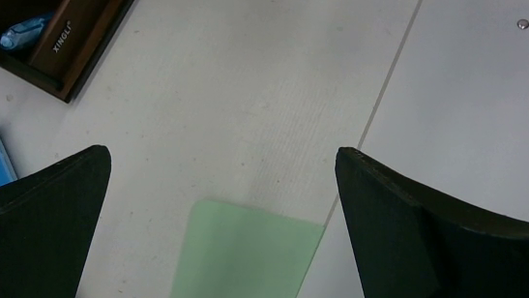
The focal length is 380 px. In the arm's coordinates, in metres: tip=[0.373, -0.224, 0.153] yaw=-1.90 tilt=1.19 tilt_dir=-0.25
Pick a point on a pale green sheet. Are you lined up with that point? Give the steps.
Pale green sheet: at (234, 277)
Spot straight below the gripper: (271, 191)
Error right in the image ≈ -0.031 m
Error up in the image ≈ -0.062 m
Image right, in the arm's axes = (cos(yaw), sin(yaw)) = (cos(-1.90), sin(-1.90)) = (-0.323, -0.946)
Image up, in the arm's axes = (-sin(yaw), cos(yaw)) = (0.946, -0.323)
Move = error right × image right + error up × image up = -0.031 × (-0.323, -0.946) + (-0.062) × (0.946, -0.323) = (-0.049, 0.049) m
Target = tip + move = (0.373, -0.224) + (-0.049, 0.049) = (0.324, -0.175) m
Length of the move = √((-0.049)² + 0.049²) = 0.069 m
Lined up (within 0.02 m)? 0.069 ≥ 0.02, so no
